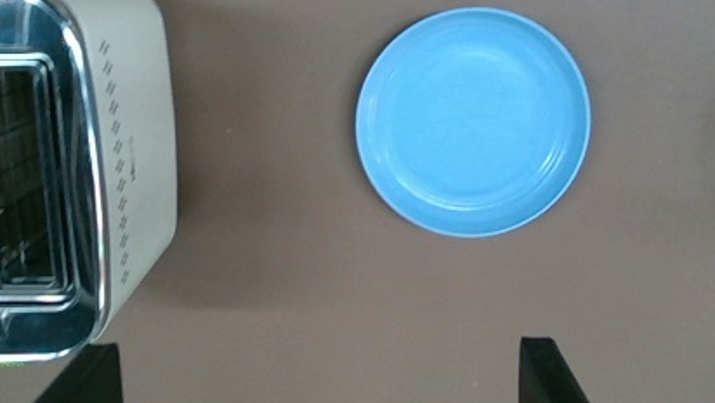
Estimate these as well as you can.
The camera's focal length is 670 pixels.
[request] Which side border of the image, left or right, has less space between it and the toaster at (52, 59)?
[reply] Left
[request] Suppose the toaster at (52, 59) was the goal and the gripper had been traveling to the left as the camera sees it. Has it stopped short or overshot?
[reply] Stopped short
